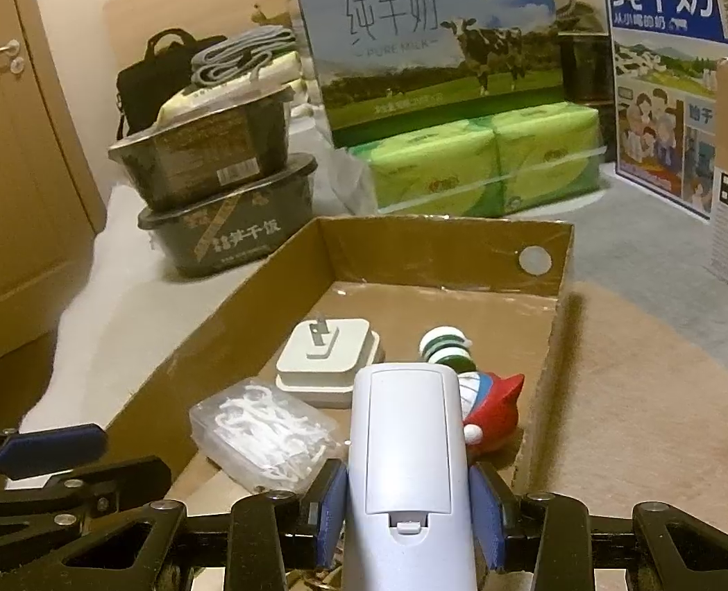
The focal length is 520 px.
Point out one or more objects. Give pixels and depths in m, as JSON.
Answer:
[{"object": "long white remote control", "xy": [408, 480], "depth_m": 0.130}]

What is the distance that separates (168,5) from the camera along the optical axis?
4.245 ft

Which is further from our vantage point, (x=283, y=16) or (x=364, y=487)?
(x=283, y=16)

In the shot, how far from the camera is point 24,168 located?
4.635 feet

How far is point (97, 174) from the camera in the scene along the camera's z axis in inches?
59.38

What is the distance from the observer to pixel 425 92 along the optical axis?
50.3 centimetres

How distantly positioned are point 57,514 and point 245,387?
0.628ft

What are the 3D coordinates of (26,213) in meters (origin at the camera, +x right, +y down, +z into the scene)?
(-1.146, -0.305, 1.475)

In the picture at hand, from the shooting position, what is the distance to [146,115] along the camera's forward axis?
4.372 feet

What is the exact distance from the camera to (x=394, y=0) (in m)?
0.45

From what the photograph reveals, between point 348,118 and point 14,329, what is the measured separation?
173.5 cm

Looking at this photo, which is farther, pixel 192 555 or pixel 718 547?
pixel 192 555

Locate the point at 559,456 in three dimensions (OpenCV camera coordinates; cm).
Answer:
(10.6, 8.6, 25.7)

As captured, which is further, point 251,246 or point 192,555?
point 251,246

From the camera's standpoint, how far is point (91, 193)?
1.52 metres

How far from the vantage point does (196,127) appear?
0.48m

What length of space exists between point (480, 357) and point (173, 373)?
0.653ft

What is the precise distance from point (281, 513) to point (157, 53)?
156.3 cm
